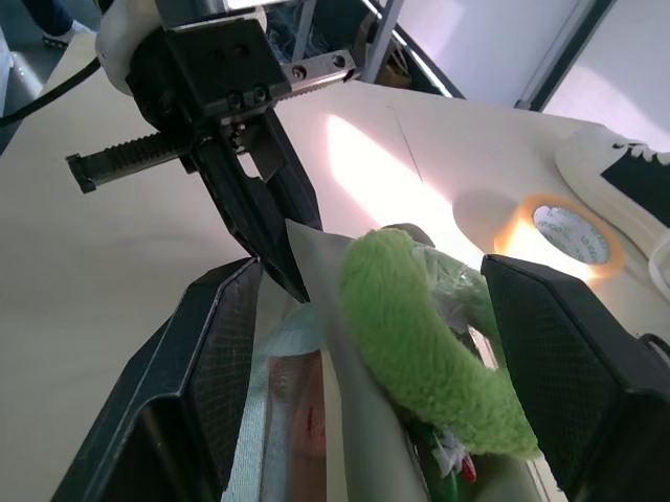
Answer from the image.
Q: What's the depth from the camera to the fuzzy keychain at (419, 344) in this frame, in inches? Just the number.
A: 3.8
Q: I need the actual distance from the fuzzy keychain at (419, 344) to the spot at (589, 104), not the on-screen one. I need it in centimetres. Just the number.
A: 99.9
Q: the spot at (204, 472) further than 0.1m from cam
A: Nope
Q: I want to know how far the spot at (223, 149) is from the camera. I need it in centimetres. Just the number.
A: 15.4
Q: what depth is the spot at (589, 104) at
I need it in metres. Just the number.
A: 0.875
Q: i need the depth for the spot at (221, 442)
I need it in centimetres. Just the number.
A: 6.7
